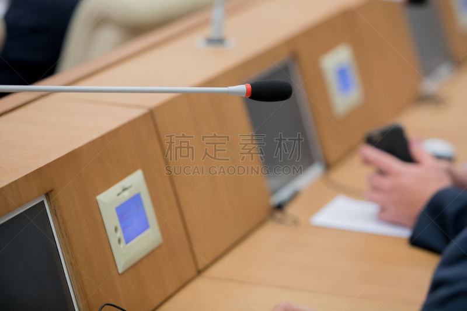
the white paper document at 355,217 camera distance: 57.4 in
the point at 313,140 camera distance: 63.8 in
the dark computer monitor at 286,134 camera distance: 61.2 in
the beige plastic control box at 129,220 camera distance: 47.8 in
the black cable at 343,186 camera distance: 62.3 in
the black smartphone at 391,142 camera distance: 58.6 in
